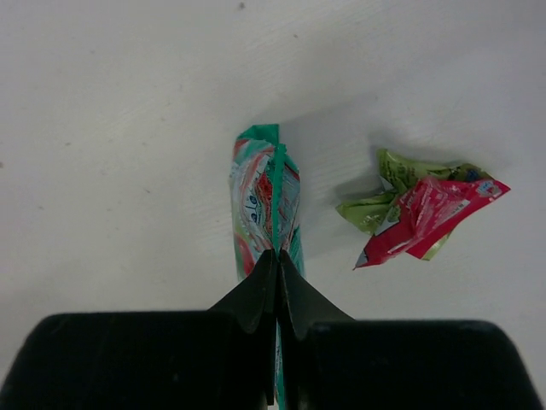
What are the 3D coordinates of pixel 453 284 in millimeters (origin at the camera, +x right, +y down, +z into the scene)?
(156, 67, 300)

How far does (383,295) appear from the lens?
311 millimetres

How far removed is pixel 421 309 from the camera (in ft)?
1.03

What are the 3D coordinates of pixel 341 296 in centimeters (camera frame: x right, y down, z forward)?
(5.8, 8.1, 31.6)

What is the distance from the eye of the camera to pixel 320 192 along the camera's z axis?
27.4 centimetres

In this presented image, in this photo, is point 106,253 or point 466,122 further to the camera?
point 106,253

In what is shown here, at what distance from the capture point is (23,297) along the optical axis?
0.35 meters

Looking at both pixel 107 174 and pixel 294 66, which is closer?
pixel 294 66

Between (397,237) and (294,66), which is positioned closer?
(397,237)

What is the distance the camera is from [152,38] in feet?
0.78

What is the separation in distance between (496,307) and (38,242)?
0.44 m

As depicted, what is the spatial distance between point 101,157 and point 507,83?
12.32 inches

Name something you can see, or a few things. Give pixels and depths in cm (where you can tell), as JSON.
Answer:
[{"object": "teal packet", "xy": [266, 201]}, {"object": "small pink-red packet", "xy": [431, 209], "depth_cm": 20.5}]

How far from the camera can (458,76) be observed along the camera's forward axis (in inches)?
9.04

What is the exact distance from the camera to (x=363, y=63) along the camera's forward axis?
0.760 ft

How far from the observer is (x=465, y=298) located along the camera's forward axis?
0.999 feet

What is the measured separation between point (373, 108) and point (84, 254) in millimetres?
293

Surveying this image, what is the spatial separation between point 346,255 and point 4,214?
1.047ft
